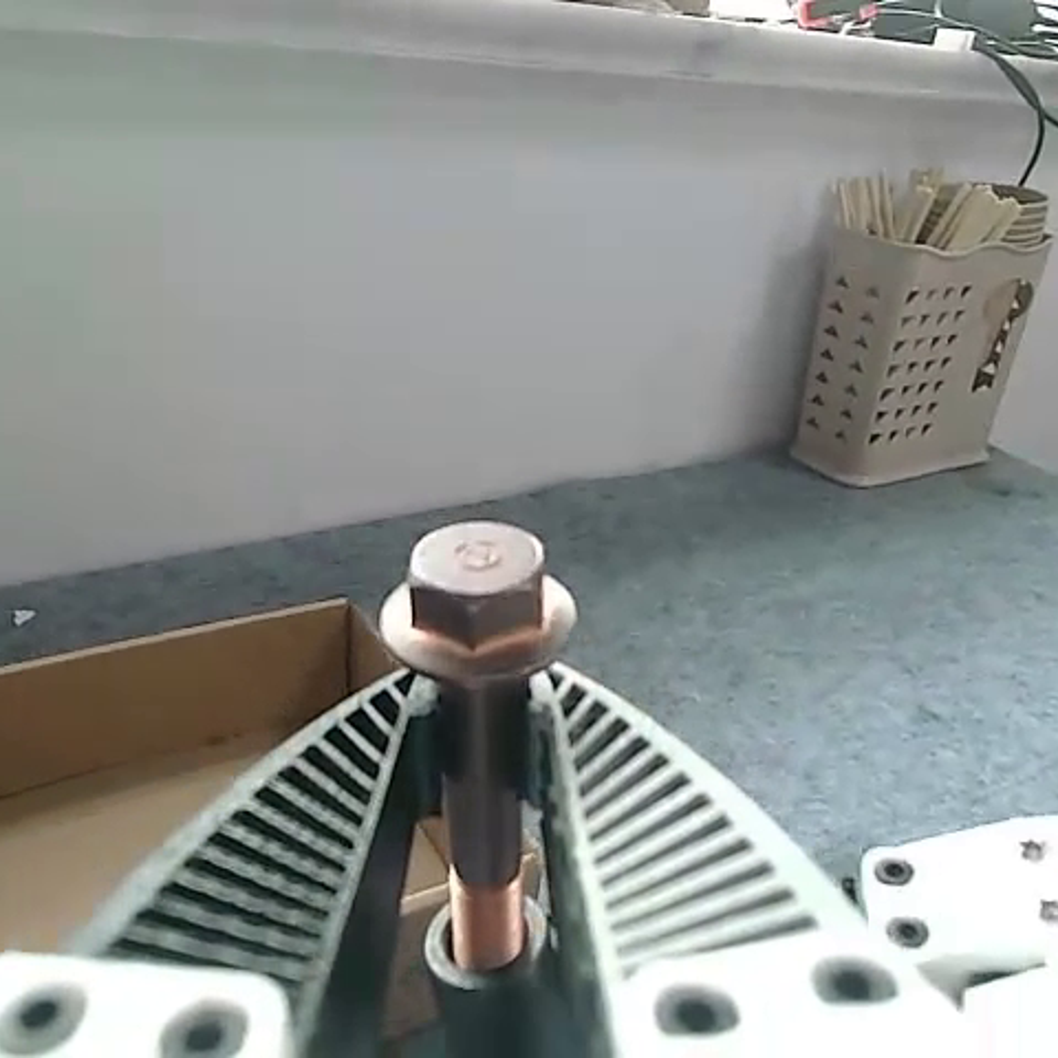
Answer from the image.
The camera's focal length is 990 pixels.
Q1. Judging by the image, how wide do you think the perforated basket seen at x=920, y=325 is (centimeters)?
A1. 13.1 cm

Q2. What's the depth to the cardboard box seen at x=47, y=772 (centimeters)?
A2. 34.3 cm

Q3. distance camera the perforated basket seen at x=920, y=325
[centimeters]
A3. 60.0 cm

